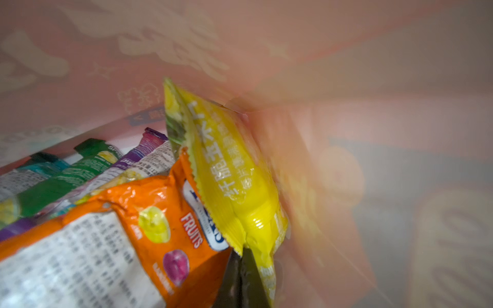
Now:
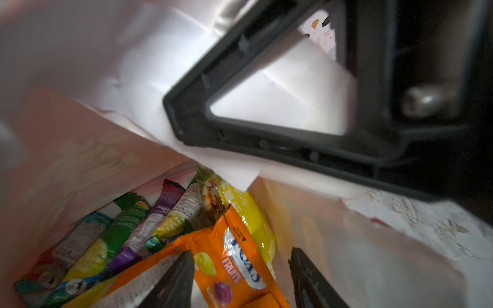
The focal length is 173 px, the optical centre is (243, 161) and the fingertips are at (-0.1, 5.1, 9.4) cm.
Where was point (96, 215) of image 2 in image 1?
[46, 163]
